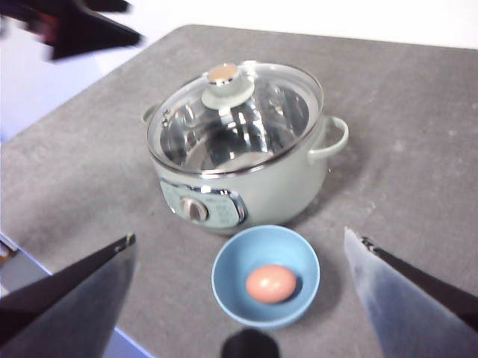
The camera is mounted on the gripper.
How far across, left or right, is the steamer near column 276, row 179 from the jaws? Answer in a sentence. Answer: For the fingers to line up with the steamer near column 276, row 179, the hand should shift 1.5in right.
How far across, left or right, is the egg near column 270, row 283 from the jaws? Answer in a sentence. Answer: For the fingers to line up with the egg near column 270, row 283, the hand should shift 1.1in right.
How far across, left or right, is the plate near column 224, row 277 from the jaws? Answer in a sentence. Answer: For the fingers to line up with the plate near column 224, row 277, the hand should shift 0.9in left.
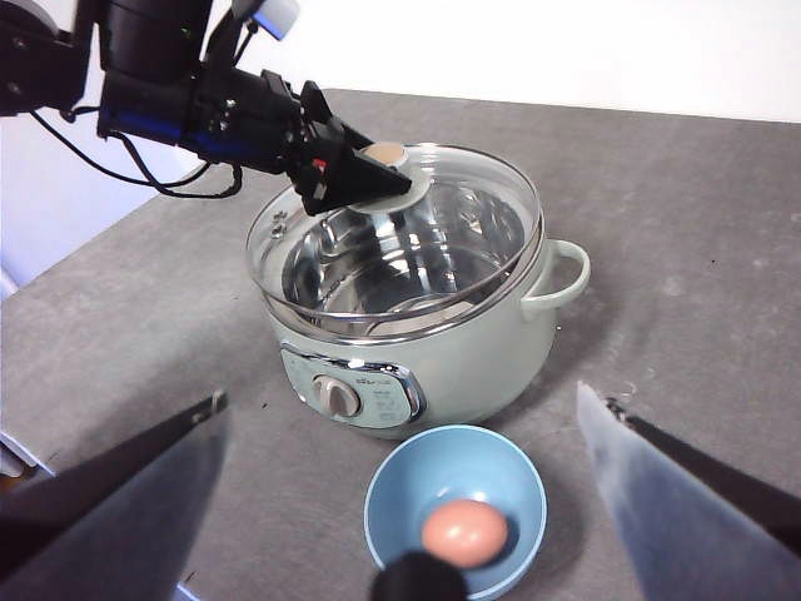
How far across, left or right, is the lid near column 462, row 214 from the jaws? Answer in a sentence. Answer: For the fingers to line up with the lid near column 462, row 214, the hand should shift 1.9in right.
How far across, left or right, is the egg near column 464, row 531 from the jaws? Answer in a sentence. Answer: For the fingers to line up with the egg near column 464, row 531, the hand should shift 1.4in right.
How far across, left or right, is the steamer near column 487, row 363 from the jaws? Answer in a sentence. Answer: For the fingers to line up with the steamer near column 487, row 363, the hand should shift 2.2in right.
